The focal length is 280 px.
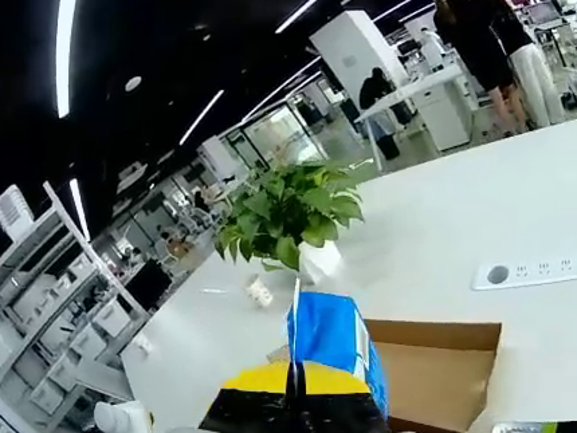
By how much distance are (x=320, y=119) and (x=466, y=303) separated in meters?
5.96

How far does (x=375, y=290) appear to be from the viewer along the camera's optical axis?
568mm

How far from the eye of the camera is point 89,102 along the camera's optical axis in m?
2.46

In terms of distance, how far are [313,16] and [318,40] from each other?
30.94 inches

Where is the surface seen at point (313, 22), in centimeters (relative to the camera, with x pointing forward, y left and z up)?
(454.1, -45.3, 377.6)

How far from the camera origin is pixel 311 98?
5.88 metres

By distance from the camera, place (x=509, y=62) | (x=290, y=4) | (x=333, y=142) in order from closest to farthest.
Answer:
(x=509, y=62)
(x=290, y=4)
(x=333, y=142)

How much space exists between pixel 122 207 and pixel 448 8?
643.4cm

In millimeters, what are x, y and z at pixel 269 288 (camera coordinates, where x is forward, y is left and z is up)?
(885, 63, -231)

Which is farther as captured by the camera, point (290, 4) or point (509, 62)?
point (290, 4)

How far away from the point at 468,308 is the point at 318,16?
567.8 centimetres

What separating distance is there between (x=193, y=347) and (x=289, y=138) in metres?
5.45

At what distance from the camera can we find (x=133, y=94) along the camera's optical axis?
10.122ft

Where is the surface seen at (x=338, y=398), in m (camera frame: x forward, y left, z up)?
(0.076, -0.016, -0.058)

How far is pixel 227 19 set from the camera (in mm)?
2895

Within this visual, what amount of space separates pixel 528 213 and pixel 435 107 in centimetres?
276.1

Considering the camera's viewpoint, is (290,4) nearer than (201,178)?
Yes

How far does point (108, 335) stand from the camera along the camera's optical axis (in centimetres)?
188.5

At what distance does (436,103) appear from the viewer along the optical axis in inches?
102.84

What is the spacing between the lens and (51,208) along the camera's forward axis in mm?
1559

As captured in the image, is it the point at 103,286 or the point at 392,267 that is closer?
the point at 392,267

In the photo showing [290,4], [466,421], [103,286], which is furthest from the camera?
[103,286]

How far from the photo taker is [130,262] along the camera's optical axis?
17.508 feet
